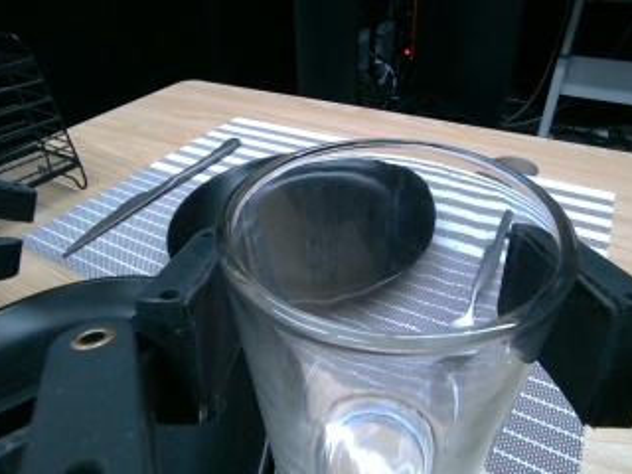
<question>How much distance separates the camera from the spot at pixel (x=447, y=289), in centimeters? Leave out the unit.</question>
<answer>11.9</answer>
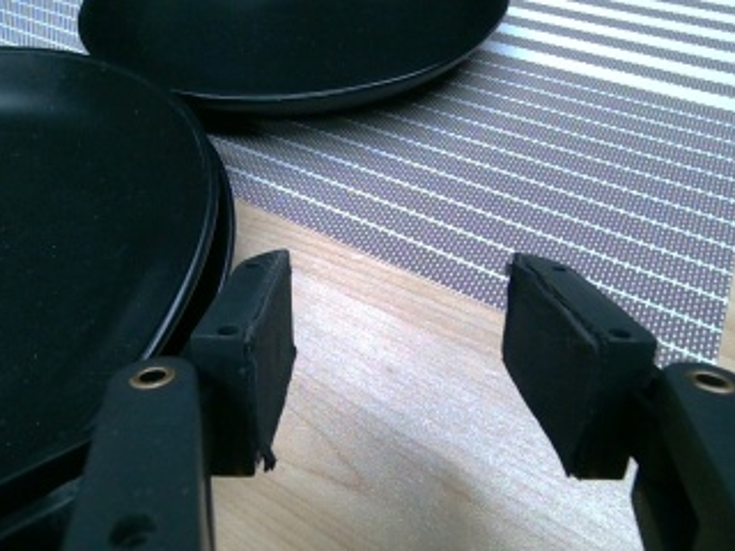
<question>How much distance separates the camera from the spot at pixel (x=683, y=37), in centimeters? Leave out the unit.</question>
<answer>26.3</answer>
